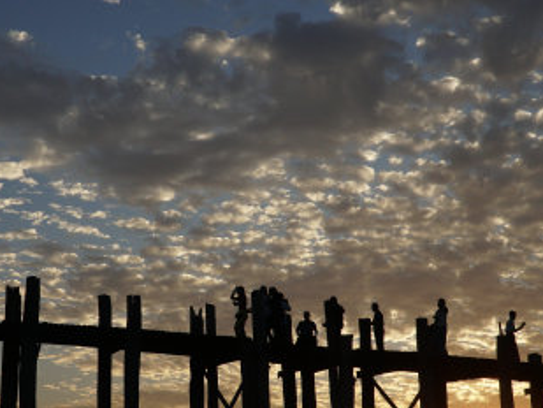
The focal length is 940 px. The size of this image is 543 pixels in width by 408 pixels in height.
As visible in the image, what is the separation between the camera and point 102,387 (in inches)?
686

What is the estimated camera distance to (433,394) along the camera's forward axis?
19.5m

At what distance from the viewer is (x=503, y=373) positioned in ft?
68.1

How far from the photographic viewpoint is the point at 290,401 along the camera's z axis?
2025 cm

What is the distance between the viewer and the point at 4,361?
1705 centimetres

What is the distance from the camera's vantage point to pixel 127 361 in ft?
55.3
